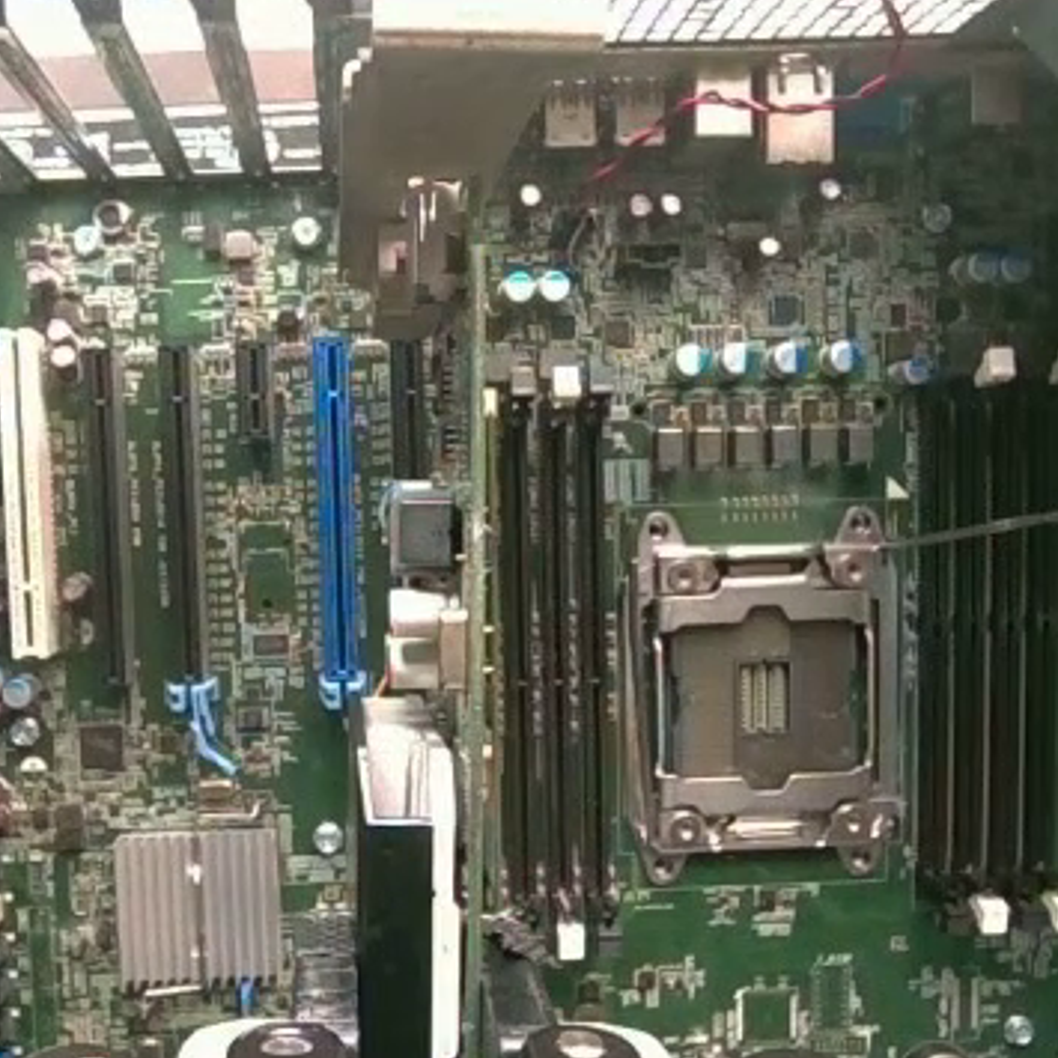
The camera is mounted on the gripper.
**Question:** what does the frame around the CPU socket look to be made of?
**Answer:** It looks like silver-coloured metal.

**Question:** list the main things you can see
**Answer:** A green circuit board, a CPU socket, memory slots, expansion slots, a finned heatsink, capacitors and a twisted red wire.

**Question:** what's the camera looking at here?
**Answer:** The inside of an opened computer, showing a green motherboard with expansion slots on the left and an empty processor socket between memory slots on the right.

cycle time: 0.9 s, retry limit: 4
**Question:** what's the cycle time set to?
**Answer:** 0.9 s

**Question:** Check whether the heatsink at 198,907 measures more than 30 millimeters from side to side. Yes or no?
**Answer:** Yes

